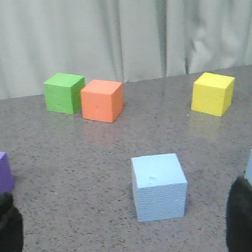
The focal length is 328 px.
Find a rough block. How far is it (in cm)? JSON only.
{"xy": [159, 186], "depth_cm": 38.7}
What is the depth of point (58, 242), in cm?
39.5
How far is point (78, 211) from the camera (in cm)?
43.6
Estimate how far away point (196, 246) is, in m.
0.384
